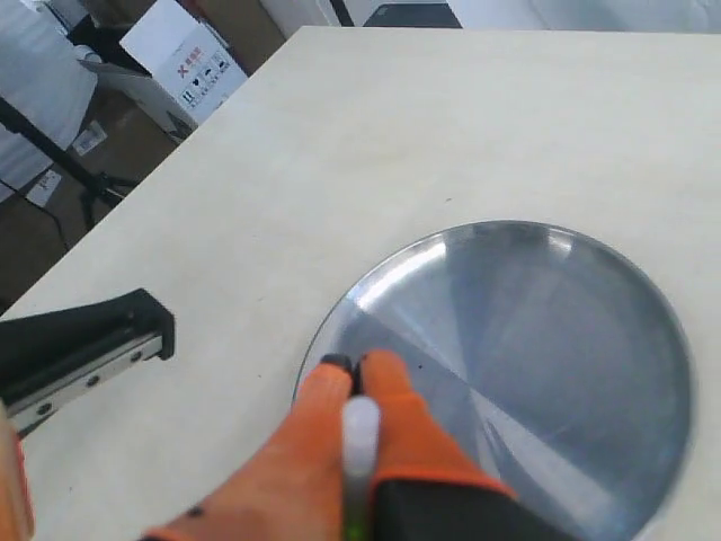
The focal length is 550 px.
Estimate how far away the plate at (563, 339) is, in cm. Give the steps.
Actual span: about 23.8 cm
Opposite edges: (373, 270), (686, 444)
Span in the image = sqrt((686 - 373)^2 + (444 - 270)^2) = 358 px
Distance from the camera = focal length * actual span / span in the image = 550 * 23.8 / 358 = 36.6 cm
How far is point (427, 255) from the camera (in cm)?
44.0
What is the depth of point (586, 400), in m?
0.32
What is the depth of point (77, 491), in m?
0.48
